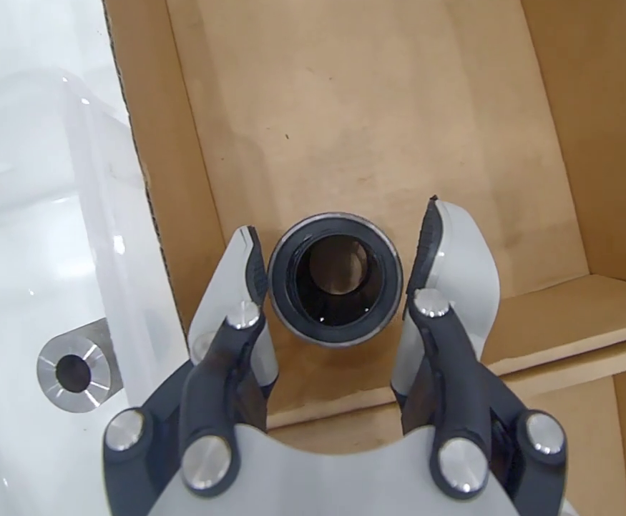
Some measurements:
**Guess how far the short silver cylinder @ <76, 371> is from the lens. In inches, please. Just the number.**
6.8

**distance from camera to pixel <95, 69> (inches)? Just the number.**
8.2

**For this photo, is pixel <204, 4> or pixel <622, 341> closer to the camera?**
pixel <622, 341>

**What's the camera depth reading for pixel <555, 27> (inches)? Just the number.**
5.9

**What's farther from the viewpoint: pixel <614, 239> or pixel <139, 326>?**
pixel <614, 239>

